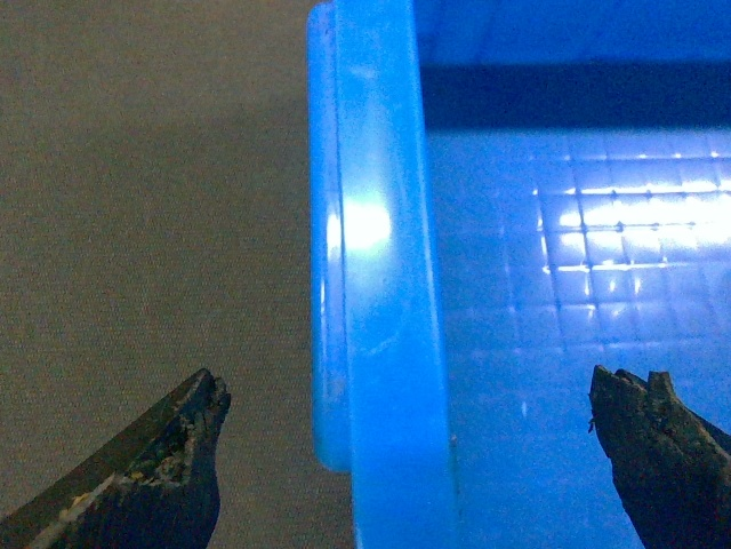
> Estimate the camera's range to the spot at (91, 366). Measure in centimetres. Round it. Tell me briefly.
The spot at (91, 366) is at a depth of 22 cm.
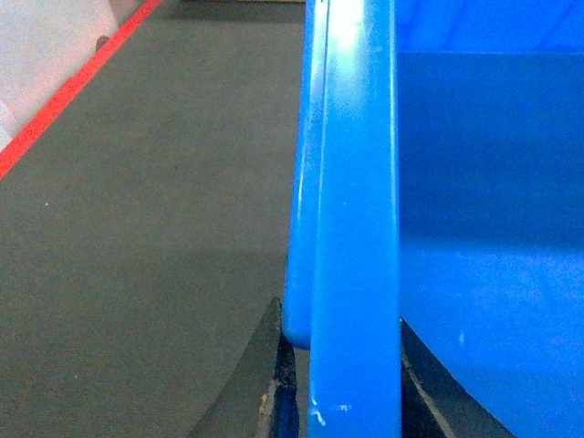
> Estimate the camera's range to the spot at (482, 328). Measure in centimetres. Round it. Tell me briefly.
The spot at (482, 328) is at a depth of 22 cm.
